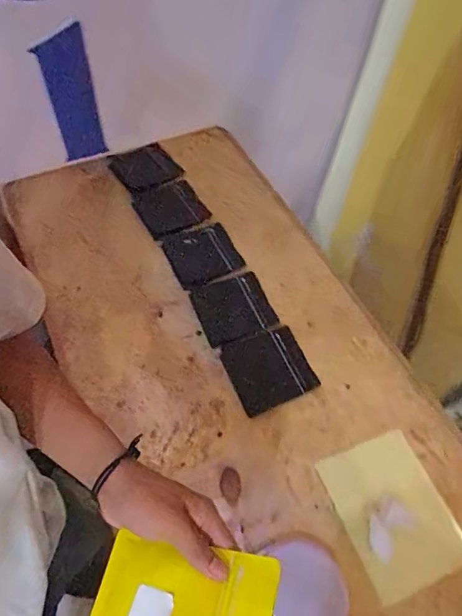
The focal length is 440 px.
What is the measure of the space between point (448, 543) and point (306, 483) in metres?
0.214

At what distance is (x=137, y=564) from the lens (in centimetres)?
36.1

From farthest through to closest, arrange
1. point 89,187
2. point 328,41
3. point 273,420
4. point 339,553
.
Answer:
point 89,187
point 328,41
point 273,420
point 339,553

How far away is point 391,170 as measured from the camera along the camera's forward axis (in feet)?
4.030

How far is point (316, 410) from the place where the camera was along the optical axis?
0.769 meters

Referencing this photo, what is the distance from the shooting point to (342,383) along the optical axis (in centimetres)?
78.5

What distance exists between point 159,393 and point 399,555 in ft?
1.464

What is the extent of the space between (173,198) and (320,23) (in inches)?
18.16

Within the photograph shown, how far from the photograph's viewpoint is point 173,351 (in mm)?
804

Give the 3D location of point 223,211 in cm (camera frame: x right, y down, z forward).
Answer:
(-1.7, -22.9, 103.2)

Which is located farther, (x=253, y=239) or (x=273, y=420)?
(x=253, y=239)

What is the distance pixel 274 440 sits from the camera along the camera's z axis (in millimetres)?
740

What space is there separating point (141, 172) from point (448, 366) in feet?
3.337

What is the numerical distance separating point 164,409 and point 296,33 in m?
0.807

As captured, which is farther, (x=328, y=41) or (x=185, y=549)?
(x=328, y=41)

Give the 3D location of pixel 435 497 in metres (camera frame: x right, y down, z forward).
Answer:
(0.311, 0.289, 0.664)

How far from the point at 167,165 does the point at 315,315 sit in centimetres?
53.7

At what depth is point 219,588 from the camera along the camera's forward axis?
1.108 ft

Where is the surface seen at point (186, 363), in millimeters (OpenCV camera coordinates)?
(-81, 101, 792)

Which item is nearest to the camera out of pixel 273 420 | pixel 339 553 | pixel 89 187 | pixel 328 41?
pixel 339 553

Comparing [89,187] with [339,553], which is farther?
[89,187]

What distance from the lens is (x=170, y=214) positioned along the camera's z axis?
3.254ft

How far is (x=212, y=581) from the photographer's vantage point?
34.2 cm
